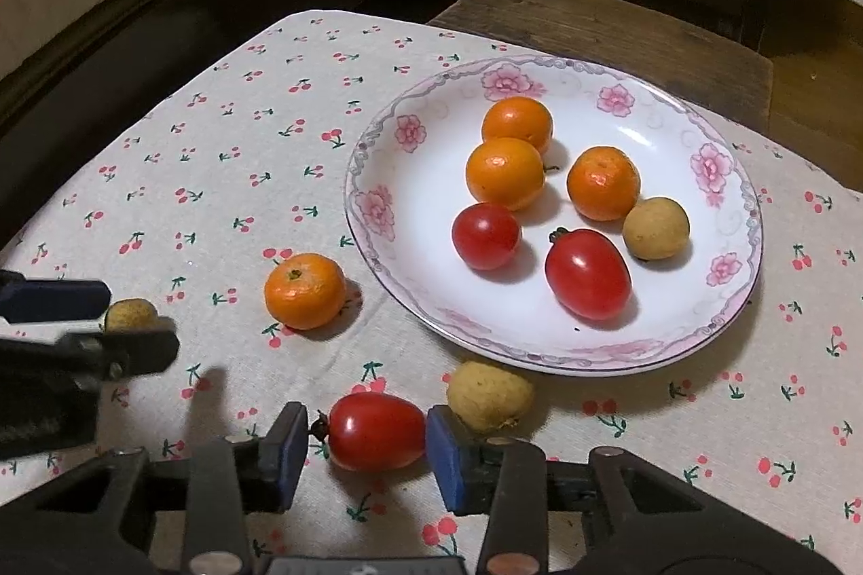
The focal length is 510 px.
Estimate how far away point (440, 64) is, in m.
0.312
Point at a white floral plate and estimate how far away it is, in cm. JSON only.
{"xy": [719, 303], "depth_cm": 15.5}
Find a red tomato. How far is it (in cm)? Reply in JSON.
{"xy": [376, 432], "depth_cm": 14.2}
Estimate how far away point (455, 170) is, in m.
0.242
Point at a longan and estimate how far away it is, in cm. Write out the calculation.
Position in the image: (489, 385)
Opposite edges: (447, 383), (525, 414)
Apparent size = sqrt((525 - 447)^2 + (414 - 383)^2) = 84 px
Real size: about 2.9 cm
Distance from the camera = focal length * real size / apparent size = 510 * 2.9 / 84 = 17.6 cm
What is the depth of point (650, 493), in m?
0.074
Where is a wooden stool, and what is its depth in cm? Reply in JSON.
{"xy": [597, 24], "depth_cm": 33.6}
